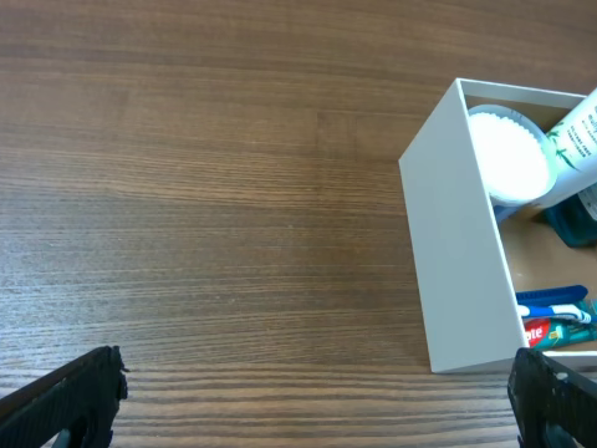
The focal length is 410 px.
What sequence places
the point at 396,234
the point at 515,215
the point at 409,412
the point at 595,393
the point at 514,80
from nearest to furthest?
the point at 595,393 → the point at 409,412 → the point at 396,234 → the point at 515,215 → the point at 514,80

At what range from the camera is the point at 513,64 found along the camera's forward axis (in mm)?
454

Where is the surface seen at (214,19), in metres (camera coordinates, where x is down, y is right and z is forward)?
(-0.201, -0.082, 0.399)

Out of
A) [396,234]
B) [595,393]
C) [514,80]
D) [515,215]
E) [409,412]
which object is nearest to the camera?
[595,393]

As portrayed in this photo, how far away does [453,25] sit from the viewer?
1.520 ft

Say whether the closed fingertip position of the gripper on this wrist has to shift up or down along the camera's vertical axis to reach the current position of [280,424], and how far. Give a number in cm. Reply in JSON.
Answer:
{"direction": "down", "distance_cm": 9.5}

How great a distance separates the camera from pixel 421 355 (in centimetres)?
29.2

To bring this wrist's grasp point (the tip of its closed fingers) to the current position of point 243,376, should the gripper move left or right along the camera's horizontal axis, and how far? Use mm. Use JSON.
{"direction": "left", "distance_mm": 40}

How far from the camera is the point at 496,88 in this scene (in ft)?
0.93

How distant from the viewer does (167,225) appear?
0.991 feet

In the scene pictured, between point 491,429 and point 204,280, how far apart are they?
0.756 feet

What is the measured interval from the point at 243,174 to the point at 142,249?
96 millimetres

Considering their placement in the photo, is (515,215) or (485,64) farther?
(485,64)

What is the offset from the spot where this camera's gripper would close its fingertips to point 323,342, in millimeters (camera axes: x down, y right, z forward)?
(50, 15, 190)

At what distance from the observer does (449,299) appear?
0.878ft

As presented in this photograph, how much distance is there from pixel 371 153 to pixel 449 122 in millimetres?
95

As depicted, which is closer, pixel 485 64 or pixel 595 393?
pixel 595 393

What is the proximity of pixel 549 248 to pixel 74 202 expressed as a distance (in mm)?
392

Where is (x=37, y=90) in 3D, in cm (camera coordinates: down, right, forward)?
(-10.7, -20.9, 33.2)

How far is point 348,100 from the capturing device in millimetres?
385

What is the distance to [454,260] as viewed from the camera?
0.867 feet

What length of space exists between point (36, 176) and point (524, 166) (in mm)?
352

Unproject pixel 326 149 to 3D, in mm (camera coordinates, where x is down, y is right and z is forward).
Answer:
(-65, 25, 355)

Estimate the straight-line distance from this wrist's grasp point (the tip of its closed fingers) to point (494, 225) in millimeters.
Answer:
174

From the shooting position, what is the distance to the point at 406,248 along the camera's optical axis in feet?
1.07

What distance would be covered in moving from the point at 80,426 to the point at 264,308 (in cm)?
20.6

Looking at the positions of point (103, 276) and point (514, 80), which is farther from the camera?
point (514, 80)
